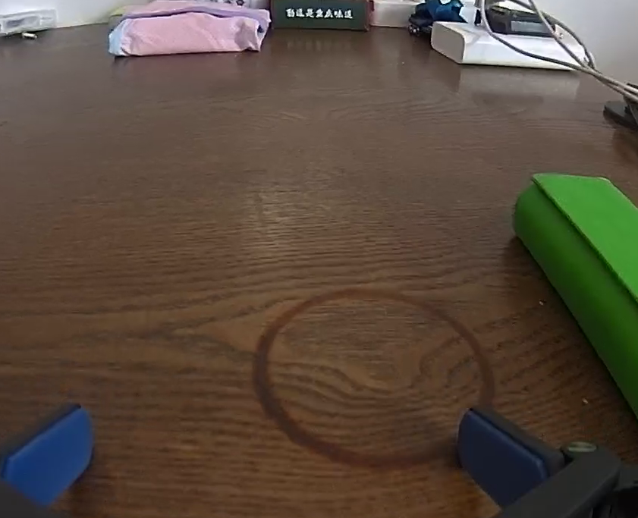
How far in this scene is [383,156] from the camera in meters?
0.312

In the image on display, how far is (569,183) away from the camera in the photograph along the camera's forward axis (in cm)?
23.1

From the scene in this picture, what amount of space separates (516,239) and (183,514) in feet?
0.613

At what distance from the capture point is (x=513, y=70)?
49.5 cm

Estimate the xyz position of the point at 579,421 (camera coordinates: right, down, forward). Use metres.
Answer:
(0.085, 0.052, 0.164)

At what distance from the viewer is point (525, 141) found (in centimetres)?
34.7

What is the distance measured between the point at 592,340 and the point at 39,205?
0.254 m

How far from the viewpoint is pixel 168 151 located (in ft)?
1.006

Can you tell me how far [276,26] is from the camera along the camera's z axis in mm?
572

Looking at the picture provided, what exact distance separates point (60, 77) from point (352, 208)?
32.2cm

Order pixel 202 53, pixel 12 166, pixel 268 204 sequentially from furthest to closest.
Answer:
pixel 202 53 > pixel 12 166 > pixel 268 204

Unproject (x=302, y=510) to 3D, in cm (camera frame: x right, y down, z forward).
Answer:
(-0.4, 6.5, 13.7)

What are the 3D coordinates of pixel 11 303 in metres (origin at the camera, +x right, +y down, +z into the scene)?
(-0.118, 0.017, 0.194)

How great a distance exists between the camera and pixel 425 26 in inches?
22.16

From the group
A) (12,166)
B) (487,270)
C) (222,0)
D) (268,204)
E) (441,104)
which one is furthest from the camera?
(222,0)

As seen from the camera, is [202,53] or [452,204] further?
[202,53]

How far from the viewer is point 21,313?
19.0 cm

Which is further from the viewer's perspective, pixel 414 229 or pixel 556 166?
pixel 556 166

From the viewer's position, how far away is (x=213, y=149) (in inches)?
12.26

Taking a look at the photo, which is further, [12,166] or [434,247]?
[12,166]

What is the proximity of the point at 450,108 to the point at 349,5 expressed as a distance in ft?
0.829

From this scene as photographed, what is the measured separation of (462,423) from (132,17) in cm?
48.3
